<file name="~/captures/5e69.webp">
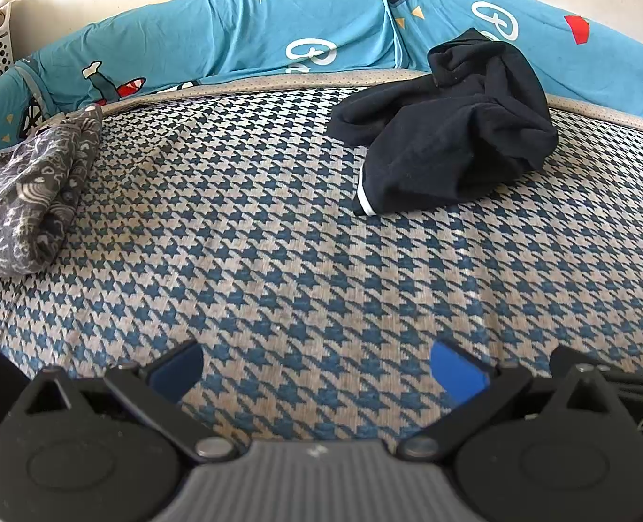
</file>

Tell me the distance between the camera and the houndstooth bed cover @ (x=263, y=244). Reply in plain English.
28.5 centimeters.

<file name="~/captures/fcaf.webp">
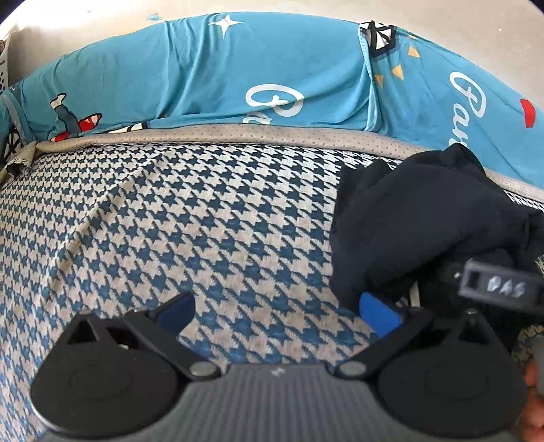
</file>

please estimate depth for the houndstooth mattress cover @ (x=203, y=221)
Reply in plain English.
The depth is 22.5 centimeters.

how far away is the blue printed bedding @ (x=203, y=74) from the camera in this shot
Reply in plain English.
Roughly 28.6 centimeters.

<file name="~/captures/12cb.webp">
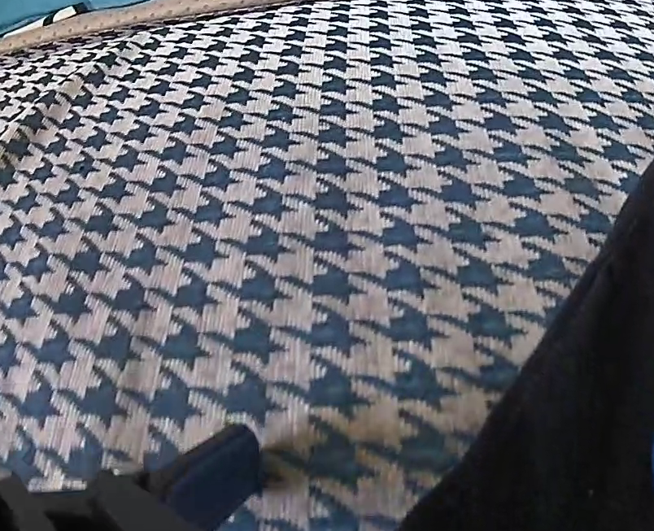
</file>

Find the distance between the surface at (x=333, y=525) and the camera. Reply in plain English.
13.9 centimeters.

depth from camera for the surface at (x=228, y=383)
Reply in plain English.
The depth is 17.6 centimeters.

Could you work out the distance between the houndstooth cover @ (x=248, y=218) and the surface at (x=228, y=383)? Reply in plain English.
Close to 7.5 centimeters.

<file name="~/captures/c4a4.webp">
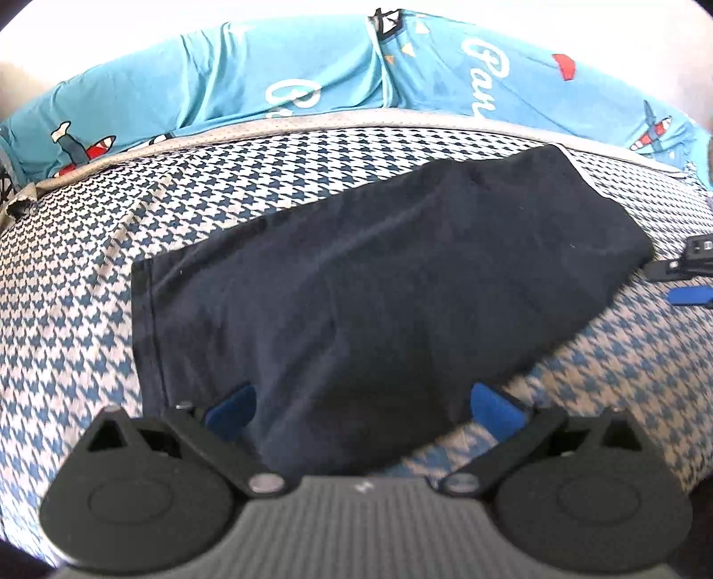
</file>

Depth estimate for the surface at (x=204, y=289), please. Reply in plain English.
I'd say 21.8 centimeters.

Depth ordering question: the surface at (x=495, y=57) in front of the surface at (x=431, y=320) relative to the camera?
no

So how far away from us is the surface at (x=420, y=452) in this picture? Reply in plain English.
15.7 centimeters, roughly.

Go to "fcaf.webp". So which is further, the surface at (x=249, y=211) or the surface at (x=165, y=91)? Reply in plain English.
The surface at (x=165, y=91) is the more distant one.

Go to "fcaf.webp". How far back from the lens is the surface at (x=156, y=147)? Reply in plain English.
30.5 centimeters.

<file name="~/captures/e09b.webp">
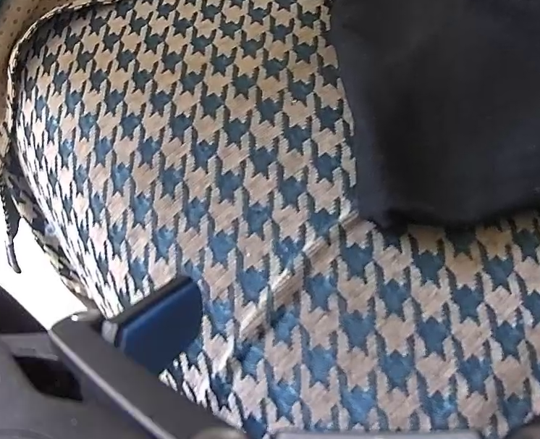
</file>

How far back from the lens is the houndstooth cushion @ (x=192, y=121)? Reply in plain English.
29.3 centimeters or so.

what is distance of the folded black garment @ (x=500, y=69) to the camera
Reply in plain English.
It's roughly 26.6 centimeters from the lens.

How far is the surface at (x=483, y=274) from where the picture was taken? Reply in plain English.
I'd estimate 23.0 centimeters.

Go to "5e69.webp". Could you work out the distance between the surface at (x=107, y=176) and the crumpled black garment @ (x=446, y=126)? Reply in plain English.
About 38.5 centimeters apart.

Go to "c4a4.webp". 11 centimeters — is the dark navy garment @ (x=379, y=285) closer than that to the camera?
no

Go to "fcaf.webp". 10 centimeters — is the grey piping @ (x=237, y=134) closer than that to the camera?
no

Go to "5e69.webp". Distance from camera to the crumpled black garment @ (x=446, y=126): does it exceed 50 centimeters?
no

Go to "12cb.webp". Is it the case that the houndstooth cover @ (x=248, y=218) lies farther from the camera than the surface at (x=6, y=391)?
yes

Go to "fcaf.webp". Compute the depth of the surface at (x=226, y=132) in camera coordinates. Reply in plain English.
Around 30.2 centimeters.

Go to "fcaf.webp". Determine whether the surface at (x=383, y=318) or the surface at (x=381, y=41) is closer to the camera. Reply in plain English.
The surface at (x=383, y=318), it seems.

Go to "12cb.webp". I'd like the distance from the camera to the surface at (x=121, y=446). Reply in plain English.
About 16.3 centimeters.

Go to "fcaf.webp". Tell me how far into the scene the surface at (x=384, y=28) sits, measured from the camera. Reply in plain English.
Around 24.2 centimeters.

